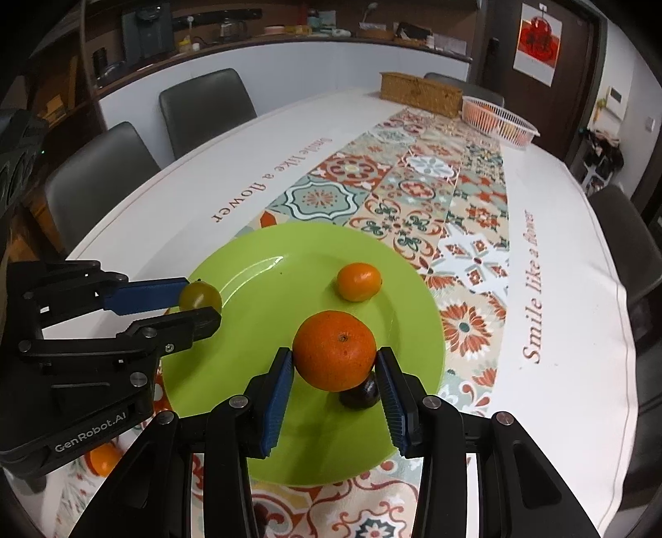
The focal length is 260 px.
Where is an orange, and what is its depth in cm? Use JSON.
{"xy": [334, 350], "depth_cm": 11.0}
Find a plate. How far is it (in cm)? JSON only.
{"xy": [274, 275], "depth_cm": 22.5}
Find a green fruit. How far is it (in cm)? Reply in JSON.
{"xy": [198, 294], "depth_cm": 13.6}
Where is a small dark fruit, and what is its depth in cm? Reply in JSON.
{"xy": [362, 397], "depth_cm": 14.8}
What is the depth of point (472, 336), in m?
0.198
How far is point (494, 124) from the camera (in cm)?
49.8
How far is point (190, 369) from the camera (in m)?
0.163
